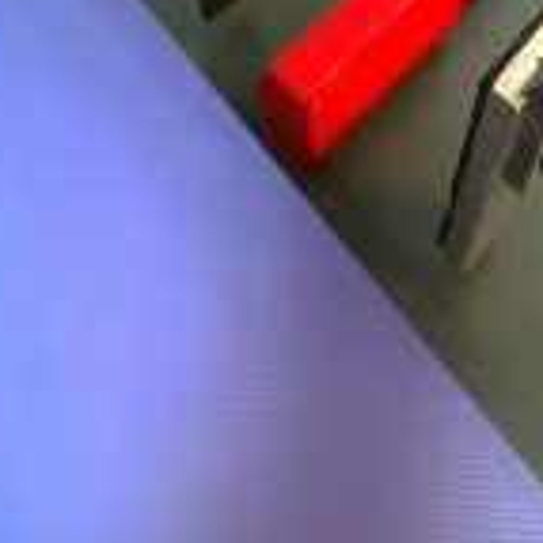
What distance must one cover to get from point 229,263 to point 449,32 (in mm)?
117

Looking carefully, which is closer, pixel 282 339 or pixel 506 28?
pixel 282 339

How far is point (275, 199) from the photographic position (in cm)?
8.2

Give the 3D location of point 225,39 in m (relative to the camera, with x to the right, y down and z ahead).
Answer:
(-0.013, -0.050, 0.170)

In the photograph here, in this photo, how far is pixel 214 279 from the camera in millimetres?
78

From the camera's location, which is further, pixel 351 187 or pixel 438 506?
pixel 351 187

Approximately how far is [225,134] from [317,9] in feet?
0.325

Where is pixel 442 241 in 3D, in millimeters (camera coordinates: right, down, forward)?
(39, -5, 134)

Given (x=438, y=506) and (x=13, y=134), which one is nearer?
(x=438, y=506)

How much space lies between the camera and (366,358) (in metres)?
0.072

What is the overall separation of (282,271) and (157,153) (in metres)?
0.024

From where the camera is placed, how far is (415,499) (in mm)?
66

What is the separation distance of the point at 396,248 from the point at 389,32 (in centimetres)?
4.1

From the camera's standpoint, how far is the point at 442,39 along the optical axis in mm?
166

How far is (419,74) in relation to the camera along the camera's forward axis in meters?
0.161

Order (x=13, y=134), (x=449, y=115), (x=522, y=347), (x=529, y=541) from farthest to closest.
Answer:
(x=449, y=115), (x=522, y=347), (x=13, y=134), (x=529, y=541)

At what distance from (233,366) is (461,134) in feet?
0.335

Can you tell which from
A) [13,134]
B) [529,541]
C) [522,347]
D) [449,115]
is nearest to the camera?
[529,541]

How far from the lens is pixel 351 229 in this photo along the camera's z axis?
143 mm

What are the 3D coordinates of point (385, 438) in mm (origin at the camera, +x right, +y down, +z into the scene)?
(13, 14, 69)

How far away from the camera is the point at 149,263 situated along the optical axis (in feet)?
0.260

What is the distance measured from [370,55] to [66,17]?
73mm

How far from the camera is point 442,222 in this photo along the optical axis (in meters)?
0.143
